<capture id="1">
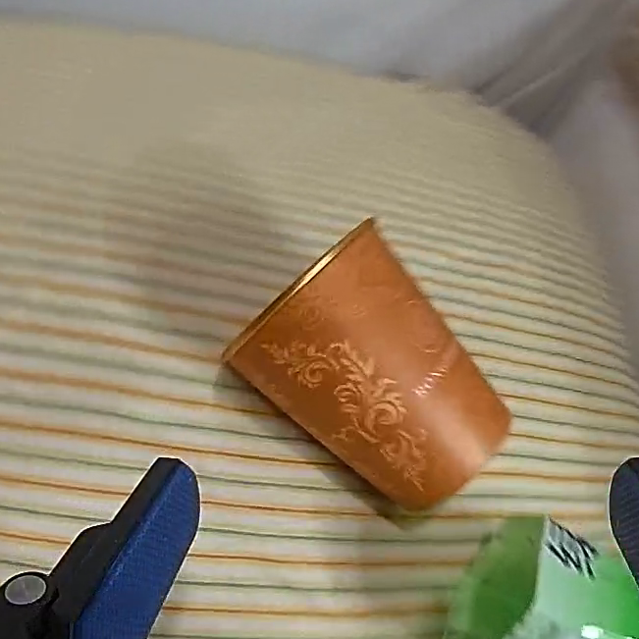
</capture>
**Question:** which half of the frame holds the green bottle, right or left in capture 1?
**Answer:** Right.

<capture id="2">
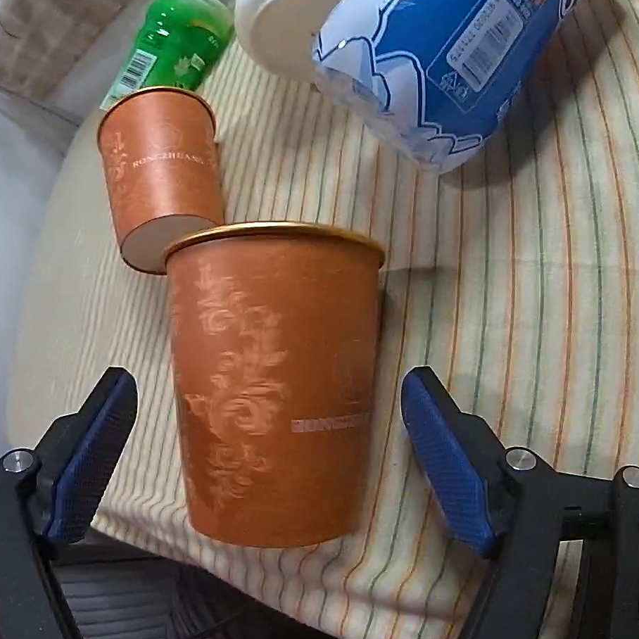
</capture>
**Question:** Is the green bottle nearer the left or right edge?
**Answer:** Left.

